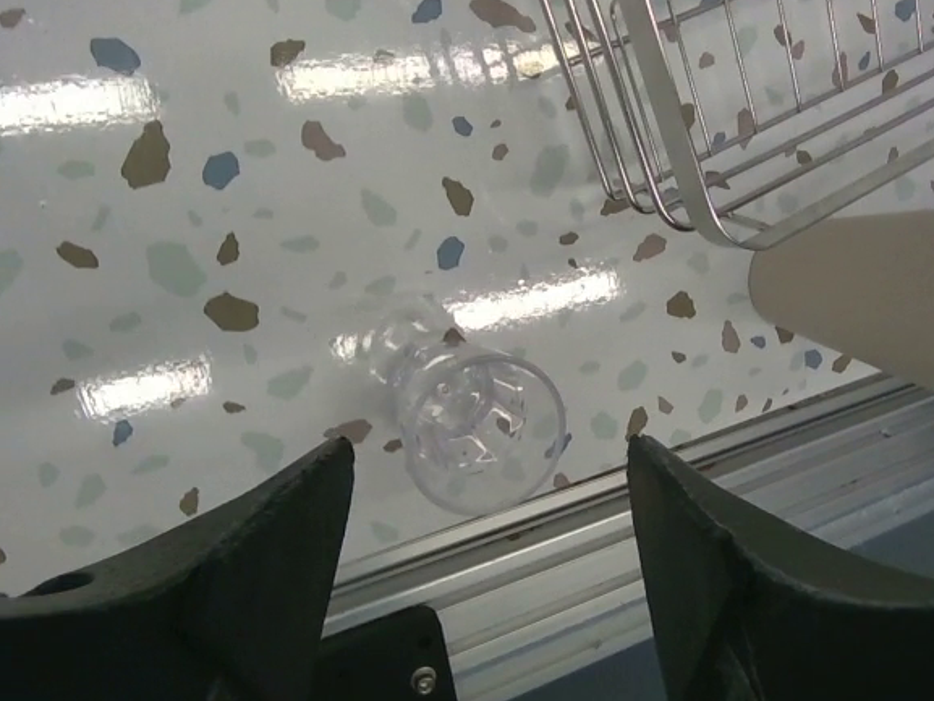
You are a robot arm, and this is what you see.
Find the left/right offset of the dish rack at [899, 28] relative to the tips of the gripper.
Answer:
22.7 cm to the right
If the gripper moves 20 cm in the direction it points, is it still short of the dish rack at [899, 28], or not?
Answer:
yep
